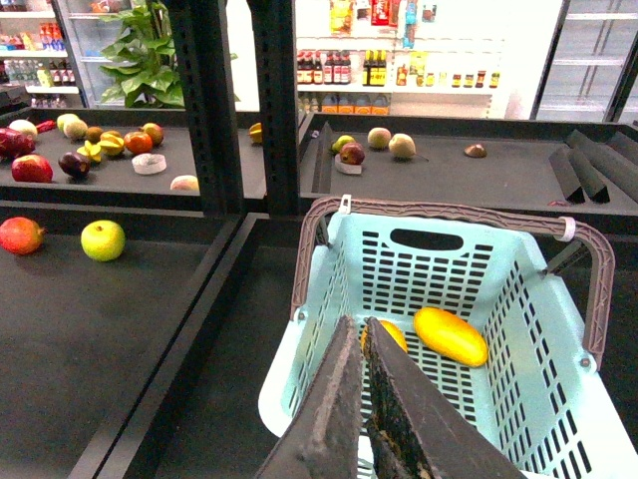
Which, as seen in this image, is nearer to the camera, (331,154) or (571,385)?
(571,385)

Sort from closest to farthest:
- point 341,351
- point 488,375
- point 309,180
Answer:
point 341,351
point 488,375
point 309,180

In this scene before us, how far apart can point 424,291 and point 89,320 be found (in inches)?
22.51

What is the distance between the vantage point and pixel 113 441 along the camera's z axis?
441 millimetres

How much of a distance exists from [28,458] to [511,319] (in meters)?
0.624

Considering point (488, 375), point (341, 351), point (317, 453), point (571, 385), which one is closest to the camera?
point (317, 453)

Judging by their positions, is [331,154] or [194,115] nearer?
[194,115]

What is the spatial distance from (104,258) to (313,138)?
95.5 centimetres

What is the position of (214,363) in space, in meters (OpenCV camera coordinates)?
(-0.156, 0.180, 0.598)

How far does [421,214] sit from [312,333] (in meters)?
0.174

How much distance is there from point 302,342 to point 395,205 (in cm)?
16.6

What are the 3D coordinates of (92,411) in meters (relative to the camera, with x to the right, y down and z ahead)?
(-0.305, 0.225, 0.531)

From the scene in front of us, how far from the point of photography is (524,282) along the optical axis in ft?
1.634

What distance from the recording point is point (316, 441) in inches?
2.47

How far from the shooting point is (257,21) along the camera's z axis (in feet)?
2.227

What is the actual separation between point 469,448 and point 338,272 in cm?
50.6

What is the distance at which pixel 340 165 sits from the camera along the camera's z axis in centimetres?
124.0

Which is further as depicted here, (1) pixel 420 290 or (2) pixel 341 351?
(1) pixel 420 290

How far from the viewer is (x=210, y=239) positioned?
2.892ft

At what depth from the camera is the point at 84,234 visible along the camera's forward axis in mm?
812

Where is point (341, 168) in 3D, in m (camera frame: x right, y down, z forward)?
(0.072, -0.238, 1.246)

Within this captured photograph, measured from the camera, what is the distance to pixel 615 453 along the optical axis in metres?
0.299

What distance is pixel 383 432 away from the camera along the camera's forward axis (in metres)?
0.077
